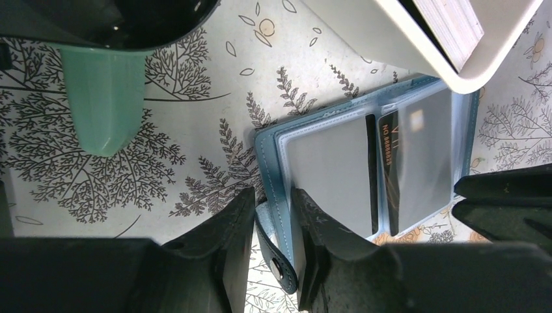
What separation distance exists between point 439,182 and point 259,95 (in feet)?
0.463

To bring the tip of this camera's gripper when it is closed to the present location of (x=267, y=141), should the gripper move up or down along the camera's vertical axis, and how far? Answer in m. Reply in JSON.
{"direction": "up", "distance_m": 0.028}

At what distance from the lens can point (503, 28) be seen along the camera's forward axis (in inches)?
4.02

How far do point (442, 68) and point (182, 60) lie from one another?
3.91 inches

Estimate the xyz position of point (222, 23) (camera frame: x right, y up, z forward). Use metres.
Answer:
(-0.023, 0.058, 0.118)

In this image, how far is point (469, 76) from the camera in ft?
0.335

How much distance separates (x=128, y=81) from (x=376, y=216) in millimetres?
158

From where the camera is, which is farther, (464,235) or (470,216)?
(464,235)

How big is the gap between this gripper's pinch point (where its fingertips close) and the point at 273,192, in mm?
2

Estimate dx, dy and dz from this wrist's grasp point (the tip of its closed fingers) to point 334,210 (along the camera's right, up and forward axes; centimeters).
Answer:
(3.6, -1.2, 2.0)

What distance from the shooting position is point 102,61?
8.5 cm

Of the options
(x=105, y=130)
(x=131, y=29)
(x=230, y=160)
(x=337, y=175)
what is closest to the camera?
(x=131, y=29)

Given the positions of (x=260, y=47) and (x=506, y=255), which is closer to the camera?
(x=506, y=255)

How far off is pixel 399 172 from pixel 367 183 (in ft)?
0.070

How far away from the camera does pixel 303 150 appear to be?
14.8 cm

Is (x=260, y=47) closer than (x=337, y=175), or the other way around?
(x=260, y=47)

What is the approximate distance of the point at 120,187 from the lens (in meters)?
0.125

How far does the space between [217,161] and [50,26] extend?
86mm

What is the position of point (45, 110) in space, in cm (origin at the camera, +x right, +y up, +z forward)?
(-8.8, 1.9, 10.5)

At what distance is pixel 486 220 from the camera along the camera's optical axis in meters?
0.163

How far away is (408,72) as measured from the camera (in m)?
0.165

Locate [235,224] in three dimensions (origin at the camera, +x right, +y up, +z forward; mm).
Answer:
(-14, -21, 92)

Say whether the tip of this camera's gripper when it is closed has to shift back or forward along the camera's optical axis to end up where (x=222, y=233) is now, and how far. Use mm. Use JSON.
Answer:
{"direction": "back", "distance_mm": 66}

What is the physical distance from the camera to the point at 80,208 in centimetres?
12.1

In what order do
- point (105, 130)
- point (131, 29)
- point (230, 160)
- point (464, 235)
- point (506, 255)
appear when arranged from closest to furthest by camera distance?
point (506, 255) → point (131, 29) → point (105, 130) → point (230, 160) → point (464, 235)

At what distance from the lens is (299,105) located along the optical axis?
145 millimetres

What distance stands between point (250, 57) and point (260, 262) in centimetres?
11.8
